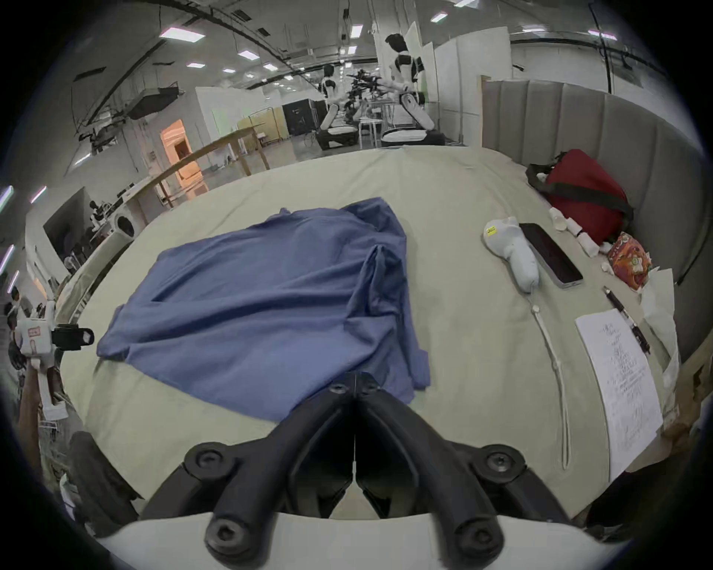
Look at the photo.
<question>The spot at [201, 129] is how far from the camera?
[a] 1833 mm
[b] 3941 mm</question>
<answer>b</answer>
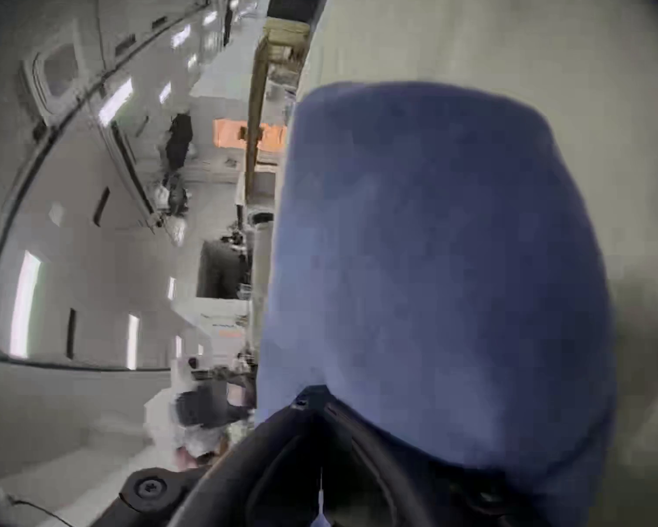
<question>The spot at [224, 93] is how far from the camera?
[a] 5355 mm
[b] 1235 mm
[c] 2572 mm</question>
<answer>a</answer>
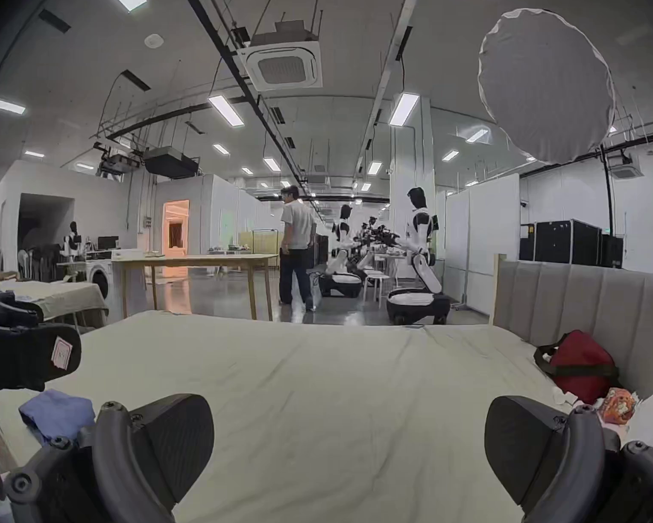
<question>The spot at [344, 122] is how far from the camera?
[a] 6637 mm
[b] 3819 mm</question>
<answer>a</answer>
